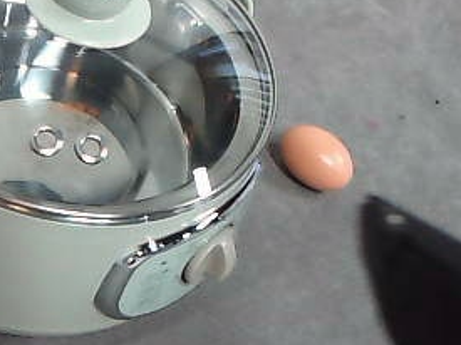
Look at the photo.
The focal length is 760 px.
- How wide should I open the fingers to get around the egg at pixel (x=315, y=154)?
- 5.8 centimeters
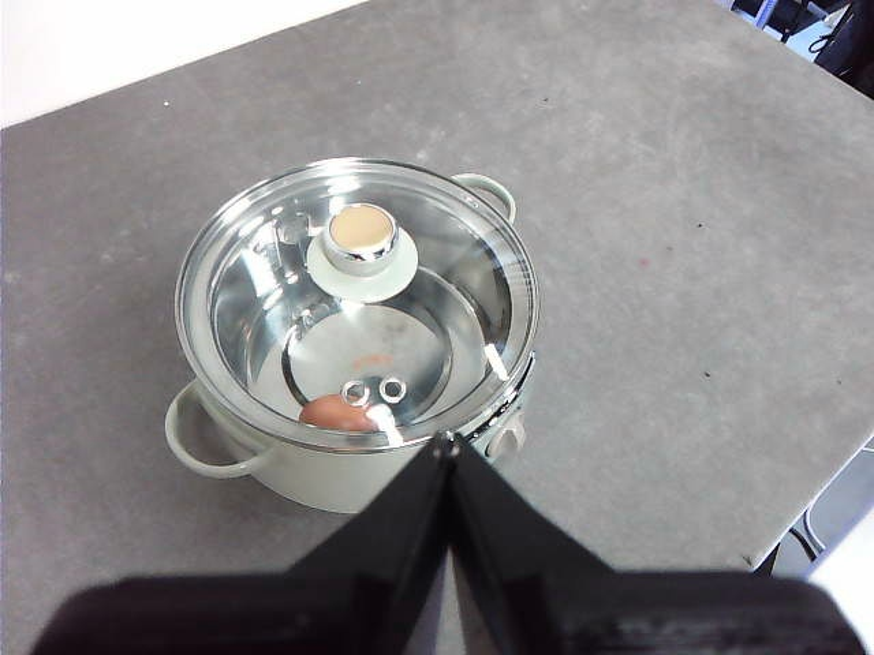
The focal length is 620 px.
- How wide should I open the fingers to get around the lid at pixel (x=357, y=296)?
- 24.0 centimeters
